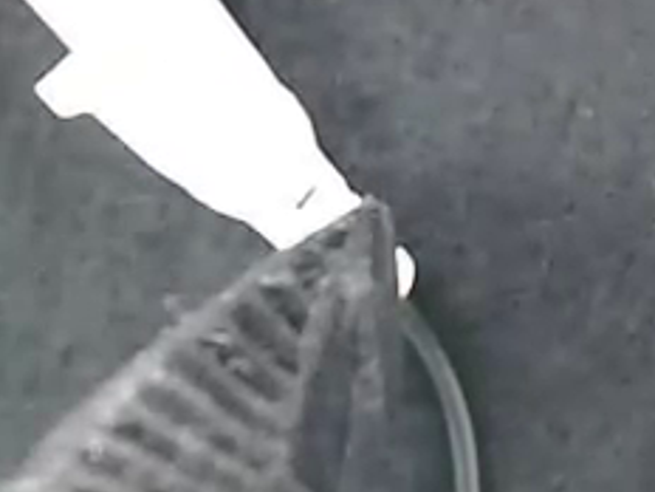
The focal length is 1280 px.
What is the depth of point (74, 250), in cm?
12.8
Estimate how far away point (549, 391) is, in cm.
13.2
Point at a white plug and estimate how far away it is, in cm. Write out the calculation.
Position in the image: (156, 66)
Edge pixels: (53, 112), (225, 9)
Apparent size = √((225 − 53)² + (112 − 9)²) = 200 px
Real size ≈ 2.0 cm
Depth = focal length × real size / apparent size = 1280 × 2.0 / 200 = 12.8 cm
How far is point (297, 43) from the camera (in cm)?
12.9
